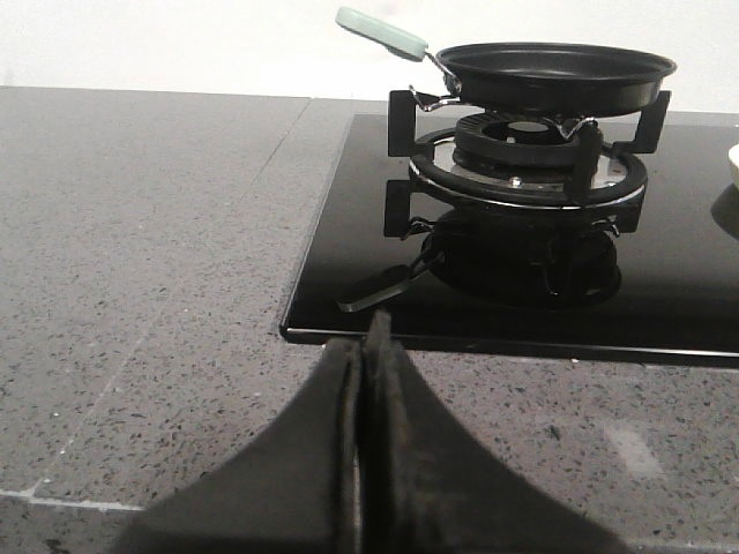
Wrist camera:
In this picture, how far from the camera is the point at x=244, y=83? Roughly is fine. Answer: It's roughly 70 centimeters from the lens.
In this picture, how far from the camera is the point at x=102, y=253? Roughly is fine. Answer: It's roughly 32 centimeters from the lens.
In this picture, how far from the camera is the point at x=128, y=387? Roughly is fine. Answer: It's roughly 22 centimeters from the lens.
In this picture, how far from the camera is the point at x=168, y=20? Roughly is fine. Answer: It's roughly 67 centimeters from the lens.
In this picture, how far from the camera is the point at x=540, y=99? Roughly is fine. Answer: It's roughly 34 centimeters from the lens.
